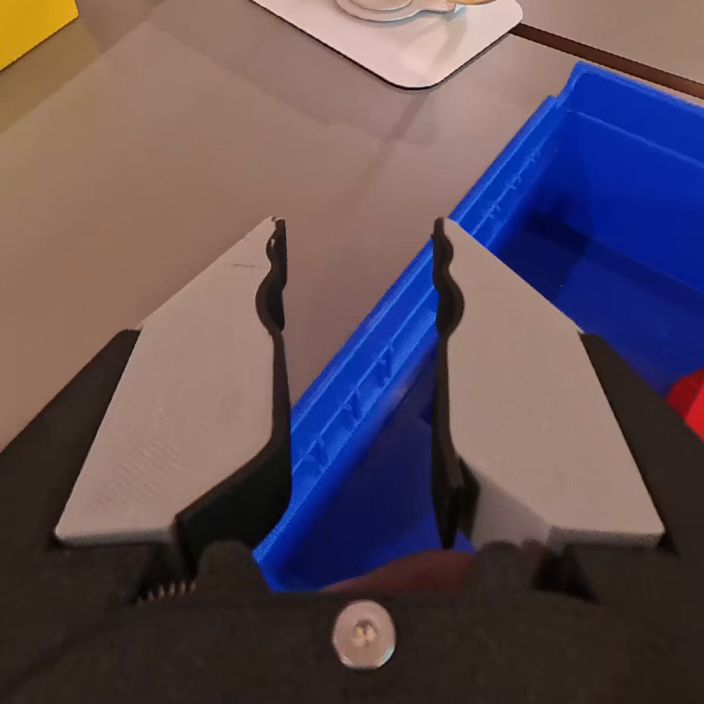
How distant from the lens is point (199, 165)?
35.7 centimetres

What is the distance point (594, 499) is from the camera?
0.069 m

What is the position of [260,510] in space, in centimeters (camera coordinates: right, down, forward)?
(-1.2, 2.1, 7.6)

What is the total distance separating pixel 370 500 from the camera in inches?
10.50

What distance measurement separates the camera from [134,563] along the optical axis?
6.4 cm

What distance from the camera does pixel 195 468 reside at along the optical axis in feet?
0.239

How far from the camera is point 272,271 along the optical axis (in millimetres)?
108

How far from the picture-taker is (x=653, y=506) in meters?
0.068

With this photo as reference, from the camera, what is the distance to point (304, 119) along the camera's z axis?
378 millimetres

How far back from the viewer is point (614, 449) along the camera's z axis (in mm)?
75

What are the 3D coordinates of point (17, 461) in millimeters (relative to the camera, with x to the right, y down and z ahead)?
(-44, 13, 74)

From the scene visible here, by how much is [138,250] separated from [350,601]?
1.032 ft

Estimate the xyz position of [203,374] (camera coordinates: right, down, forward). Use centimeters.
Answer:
(-2.4, 0.3, 8.6)
